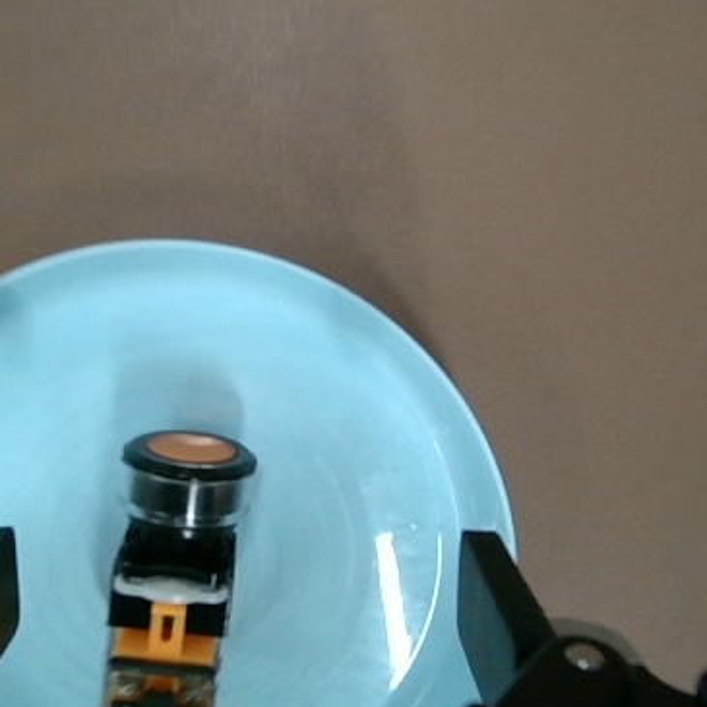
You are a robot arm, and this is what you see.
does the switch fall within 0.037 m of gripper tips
Yep.
